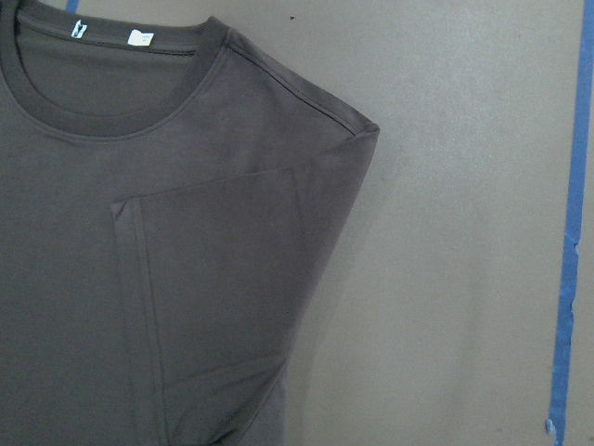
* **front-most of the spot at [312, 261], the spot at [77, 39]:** the spot at [312, 261]
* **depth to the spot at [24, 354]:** 310 mm
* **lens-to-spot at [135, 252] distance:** 314 mm
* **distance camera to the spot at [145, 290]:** 308 mm
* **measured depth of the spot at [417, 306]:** 289 mm
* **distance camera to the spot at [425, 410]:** 278 mm
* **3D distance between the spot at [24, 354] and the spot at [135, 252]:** 109 mm
